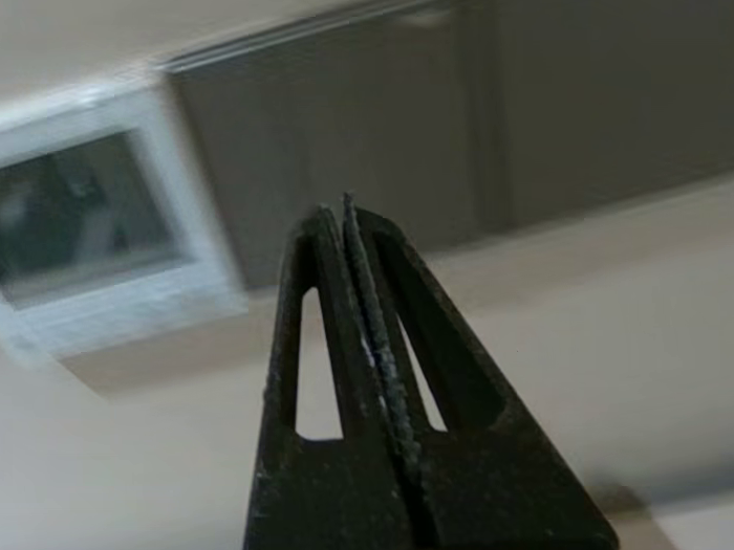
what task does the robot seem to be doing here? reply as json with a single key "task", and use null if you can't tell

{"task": null}

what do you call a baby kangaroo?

a baby kangaroo is called a joey.

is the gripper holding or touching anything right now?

no, its fingers look closed together with nothing between them.

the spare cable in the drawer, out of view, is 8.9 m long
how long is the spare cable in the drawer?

the spare cable is 8.9 m long.

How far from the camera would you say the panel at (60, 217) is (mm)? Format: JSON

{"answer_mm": 217}

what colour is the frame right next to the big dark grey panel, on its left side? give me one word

white

